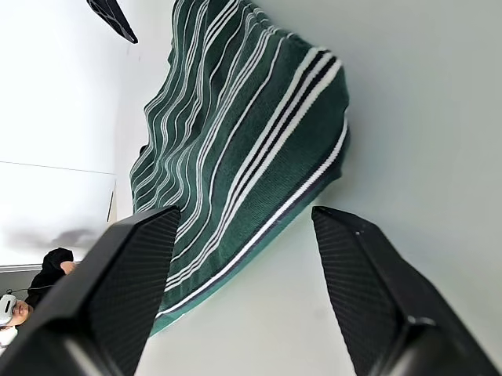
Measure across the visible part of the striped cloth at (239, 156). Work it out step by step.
Actual size ~ 15.7 cm
Edges: (209, 295), (269, 21)
Size in pixels = sqrt((269 - 209)**2 + (295 - 21)**2) = 280 px
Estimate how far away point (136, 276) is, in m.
0.067
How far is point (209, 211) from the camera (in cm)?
14.5
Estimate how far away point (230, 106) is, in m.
0.131
